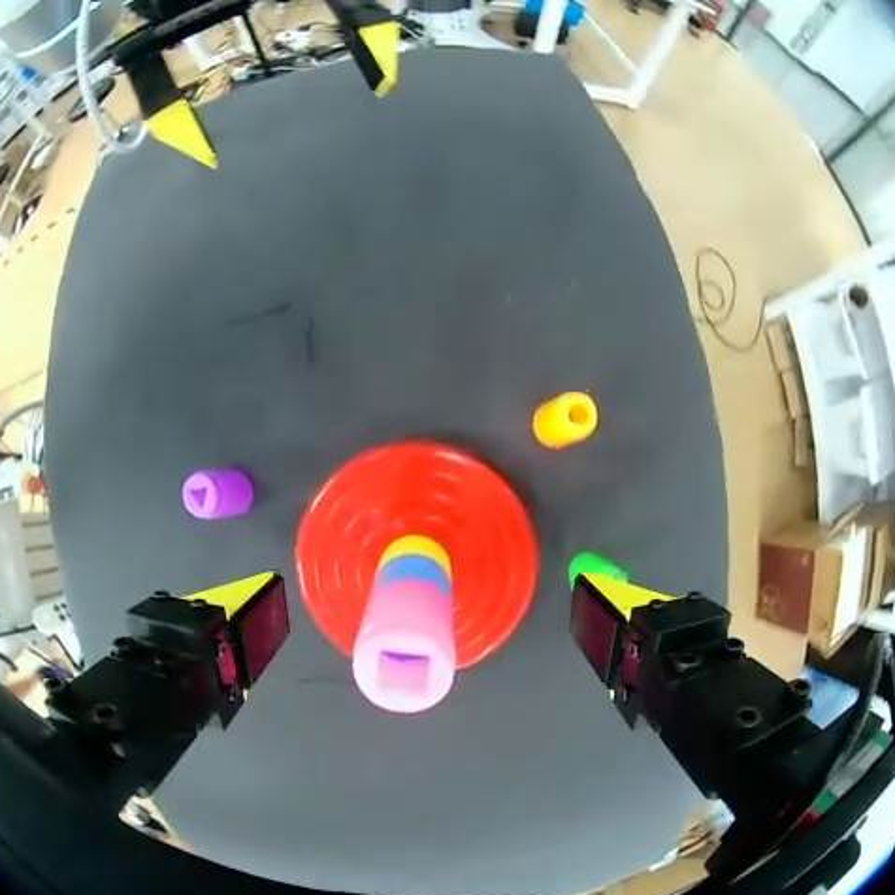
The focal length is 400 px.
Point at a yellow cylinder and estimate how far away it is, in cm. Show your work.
Pixel: (568, 419)
Edge pixels: (557, 397), (572, 441)
Size in pixels = √((572 − 557)² + (441 − 397)²) = 46 px
Real size ≈ 3.0 cm
Distance from the camera = focal length × real size ÷ size in pixels = 400 × 3.0 ÷ 46 = 26.1 cm
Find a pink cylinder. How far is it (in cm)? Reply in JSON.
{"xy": [404, 650], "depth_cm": 12.5}
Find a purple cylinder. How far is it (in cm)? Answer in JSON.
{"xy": [215, 490], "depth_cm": 23.0}
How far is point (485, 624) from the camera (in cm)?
25.8
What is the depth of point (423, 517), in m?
0.26
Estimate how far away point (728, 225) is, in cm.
111.7
